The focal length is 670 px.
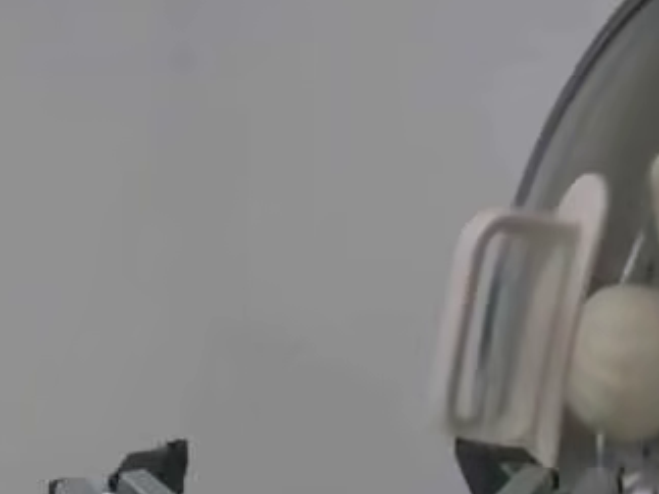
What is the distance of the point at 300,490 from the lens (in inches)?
23.20

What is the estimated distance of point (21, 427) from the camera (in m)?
0.572

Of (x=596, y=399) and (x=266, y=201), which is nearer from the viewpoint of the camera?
(x=596, y=399)

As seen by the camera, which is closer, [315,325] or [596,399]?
[596,399]

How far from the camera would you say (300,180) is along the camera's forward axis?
1.892 ft

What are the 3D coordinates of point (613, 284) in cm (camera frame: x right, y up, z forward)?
(15.8, -2.2, 38.3)

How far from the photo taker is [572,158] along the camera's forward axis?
361 mm

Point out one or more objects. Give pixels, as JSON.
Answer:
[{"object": "beige loop handle", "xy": [517, 321]}]

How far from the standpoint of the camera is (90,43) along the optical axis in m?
0.564

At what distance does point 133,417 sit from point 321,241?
0.746 ft

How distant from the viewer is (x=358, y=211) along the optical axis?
58.0 cm

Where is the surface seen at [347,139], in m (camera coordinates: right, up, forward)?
(0.014, 0.090, 0.577)

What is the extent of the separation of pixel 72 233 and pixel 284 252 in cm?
18.4

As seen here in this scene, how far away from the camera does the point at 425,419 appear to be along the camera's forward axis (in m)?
0.592

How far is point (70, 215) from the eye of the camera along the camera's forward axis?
0.567 metres

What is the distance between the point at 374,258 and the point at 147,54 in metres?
0.257

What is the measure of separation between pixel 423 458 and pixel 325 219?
9.03 inches
